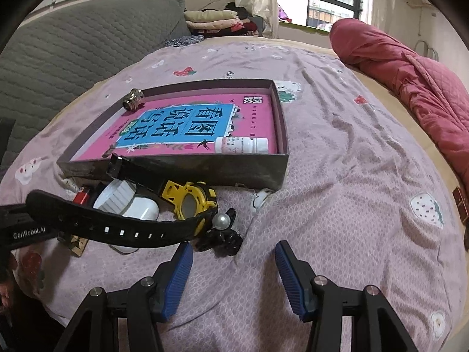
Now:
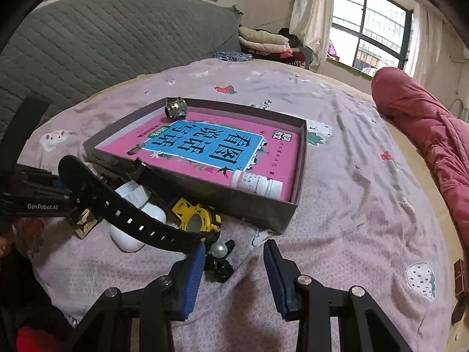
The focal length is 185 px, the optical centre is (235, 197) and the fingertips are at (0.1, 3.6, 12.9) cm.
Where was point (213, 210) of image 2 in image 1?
[204, 185]
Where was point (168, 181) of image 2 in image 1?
[150, 168]
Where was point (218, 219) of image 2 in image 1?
[212, 194]
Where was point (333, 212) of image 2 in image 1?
[323, 159]
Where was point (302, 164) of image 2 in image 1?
[281, 118]
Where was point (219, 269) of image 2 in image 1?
[228, 241]
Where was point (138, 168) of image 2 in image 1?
[116, 164]
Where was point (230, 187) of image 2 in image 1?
[216, 154]
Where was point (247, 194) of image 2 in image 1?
[235, 157]
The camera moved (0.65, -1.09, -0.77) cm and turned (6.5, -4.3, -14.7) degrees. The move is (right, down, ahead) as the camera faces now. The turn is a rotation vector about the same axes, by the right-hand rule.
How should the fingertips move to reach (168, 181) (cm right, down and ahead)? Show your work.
In image 1: (150, 168)
Lens distortion: too large to triangulate
Depth by eye ≈ 16.7 cm
Right of the camera ≈ -6.4 cm
Down from the camera ≈ -1.5 cm
From the fingertips = (right, down, depth) − fingertips = (-6.4, -1.5, 16.7) − (0.1, 3.6, 12.9) = (-6.5, -5.1, 3.8) cm
Would closing now pinch that exact spot? no
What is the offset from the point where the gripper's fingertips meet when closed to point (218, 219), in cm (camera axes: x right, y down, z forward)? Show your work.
In image 1: (212, 194)
Lens distortion: small
Without the rotation = (212, 194) rotated by (-6.5, 4.3, 14.7) degrees = (225, 211)
Disparity in y = 211 − 219 = -8 px, too small to triangulate
Depth by eye ≈ 15.6 cm
Right of the camera = (x − centre x) × depth / focal length = (218 − 235) × 15.6 / 185 = -1.4 cm
Down from the camera = (y − centre y) × depth / focal length = (219 − 197) × 15.6 / 185 = 1.9 cm
From the fingertips = (right, down, depth) − fingertips = (-1.4, 1.9, 15.6) − (0.1, 3.6, 12.9) = (-1.5, -1.7, 2.7) cm
Would closing now pinch that exact spot? no
